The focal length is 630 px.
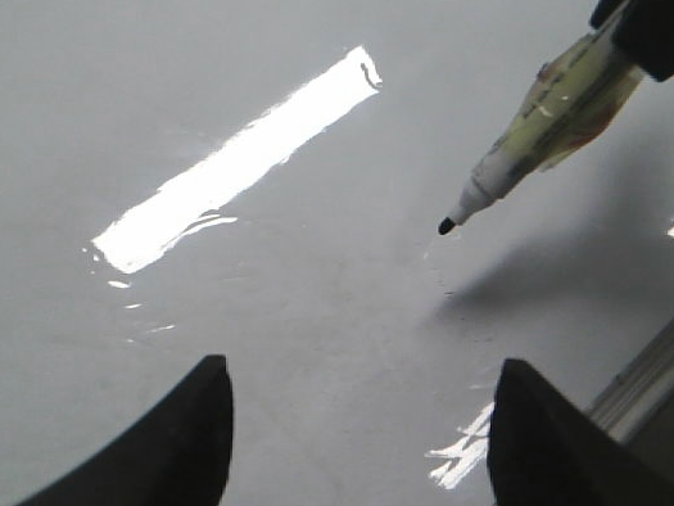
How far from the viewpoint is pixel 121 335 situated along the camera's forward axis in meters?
0.239

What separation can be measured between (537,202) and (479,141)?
37mm

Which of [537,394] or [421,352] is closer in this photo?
[537,394]

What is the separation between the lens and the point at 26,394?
231mm

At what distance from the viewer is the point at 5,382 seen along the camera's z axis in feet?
0.759

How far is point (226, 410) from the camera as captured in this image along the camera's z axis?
109 millimetres

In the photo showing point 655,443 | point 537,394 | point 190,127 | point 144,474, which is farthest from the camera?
point 190,127

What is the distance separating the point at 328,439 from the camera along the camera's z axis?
0.233 meters

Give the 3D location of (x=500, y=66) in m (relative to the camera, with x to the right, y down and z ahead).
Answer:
(0.076, -0.087, 0.290)

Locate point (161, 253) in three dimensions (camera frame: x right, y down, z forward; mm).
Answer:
(-68, 0, 250)

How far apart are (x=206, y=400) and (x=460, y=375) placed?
0.165 metres

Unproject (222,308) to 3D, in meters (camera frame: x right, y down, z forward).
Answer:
(-0.043, 0.021, 0.245)

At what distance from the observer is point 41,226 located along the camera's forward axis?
24.9 centimetres

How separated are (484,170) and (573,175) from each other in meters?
0.077

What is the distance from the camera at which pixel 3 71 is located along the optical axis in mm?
269

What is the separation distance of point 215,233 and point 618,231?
0.560 ft

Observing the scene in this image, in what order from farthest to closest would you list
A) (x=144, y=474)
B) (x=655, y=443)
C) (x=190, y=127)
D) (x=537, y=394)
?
1. (x=190, y=127)
2. (x=655, y=443)
3. (x=537, y=394)
4. (x=144, y=474)

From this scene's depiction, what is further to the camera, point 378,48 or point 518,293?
point 378,48

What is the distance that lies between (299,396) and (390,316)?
0.152 feet

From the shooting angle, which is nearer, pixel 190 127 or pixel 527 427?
pixel 527 427

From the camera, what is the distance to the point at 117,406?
23.2 centimetres

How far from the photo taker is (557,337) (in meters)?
0.253

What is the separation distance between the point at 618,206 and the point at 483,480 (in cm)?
13.1
